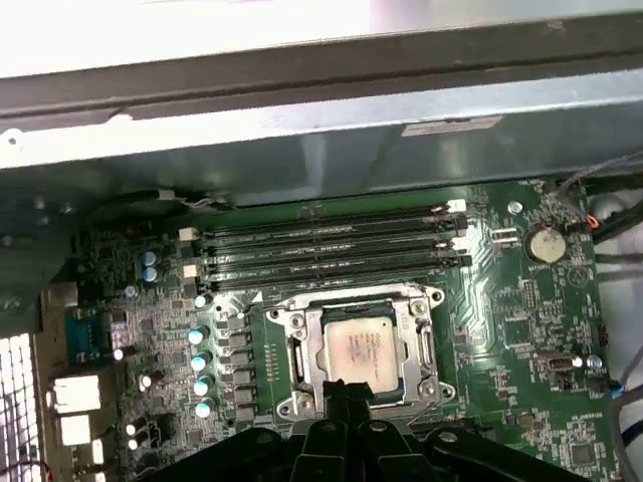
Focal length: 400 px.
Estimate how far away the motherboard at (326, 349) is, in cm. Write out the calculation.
True size ~ 29.3 cm
Edges: (78, 369), (604, 327)
Size in pixels = sqrt((604 - 78)**2 + (369 - 327)**2) = 528 px
Distance from the camera = focal length * true size / size in pixels = 400 * 29.3 / 528 = 22.2 cm
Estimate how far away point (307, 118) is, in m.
0.08
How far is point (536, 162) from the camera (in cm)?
19.6
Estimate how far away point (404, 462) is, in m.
0.09
